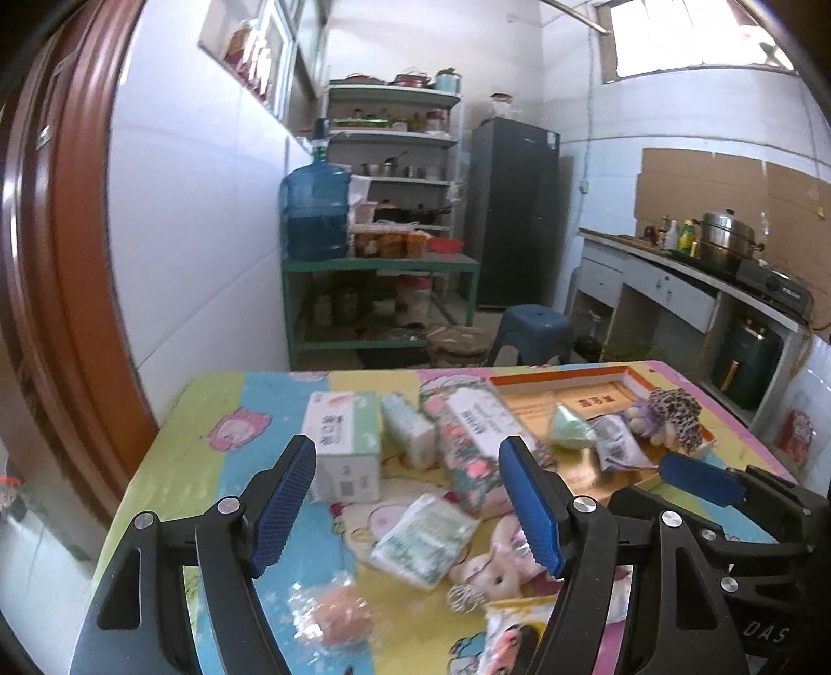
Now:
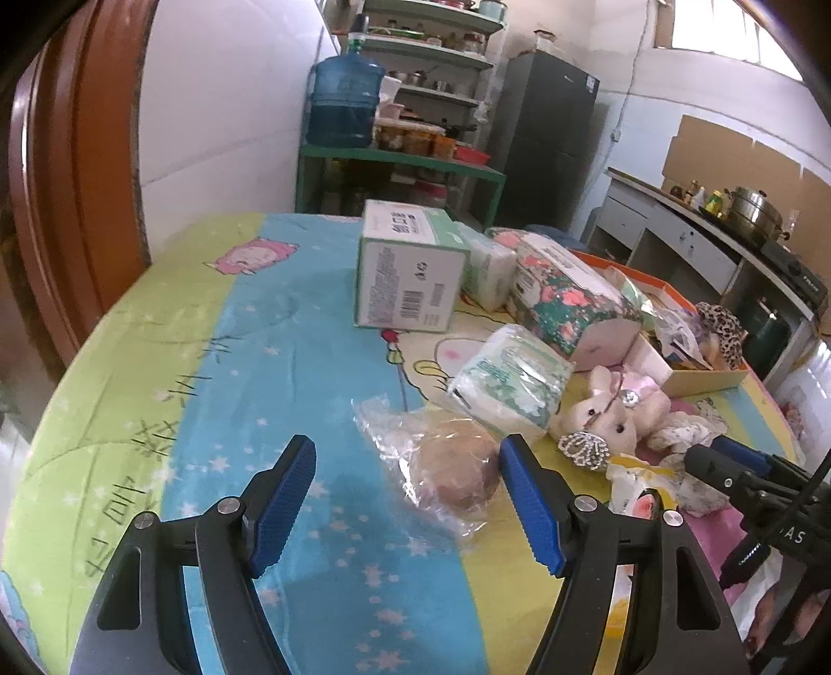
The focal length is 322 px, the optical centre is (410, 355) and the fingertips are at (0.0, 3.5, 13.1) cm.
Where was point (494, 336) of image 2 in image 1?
[408, 510]
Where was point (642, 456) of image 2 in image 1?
[534, 591]
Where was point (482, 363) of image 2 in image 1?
[391, 539]
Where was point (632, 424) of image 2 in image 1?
[513, 574]
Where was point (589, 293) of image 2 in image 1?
[492, 460]
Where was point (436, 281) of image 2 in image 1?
[360, 475]
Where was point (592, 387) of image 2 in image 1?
[493, 538]
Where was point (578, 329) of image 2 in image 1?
[480, 496]
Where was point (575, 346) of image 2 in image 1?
[481, 506]
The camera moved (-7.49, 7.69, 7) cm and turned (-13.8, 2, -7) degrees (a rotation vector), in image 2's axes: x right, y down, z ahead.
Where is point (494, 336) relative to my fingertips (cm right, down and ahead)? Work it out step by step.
Match in image 1: (408, 510)
Lens distortion: small
Corrected for the turn = (408, 510) rotated by (13.8, -2, 7) degrees = (384, 421)
Disparity in x = 384 - 494 = -110 px
Pixels from centre = 384 - 410 = -26 px
Depth = (focal length * move right - pixels from centre * move ahead) / disparity = (322 * (-7.49) - (-26) * 7) / (-110) = (-2411.78 - (-182)) / (-110) = -2229.78 / (-110) = 20.3 cm
Right of the camera ≈ 5.5 cm
Down from the camera ≈ -1.2 cm
Offset = (right, down, depth) - fingertips = (5.5, -1.2, 20.3) - (0.0, 3.5, 13.1) = (5.5, -4.7, 7.2) cm
Between the fingers? no
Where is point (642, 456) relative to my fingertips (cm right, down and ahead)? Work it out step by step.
Match in image 1: (534, 591)
Lens distortion: too large to triangulate
Depth ≈ 16.0 cm
Right of the camera ≈ 15.1 cm
Down from the camera ≈ 6.5 cm
Offset = (right, down, depth) - fingertips = (15.1, 6.5, 16.0) - (0.0, 3.5, 13.1) = (15.1, 3.0, 2.9) cm
Between the fingers? no
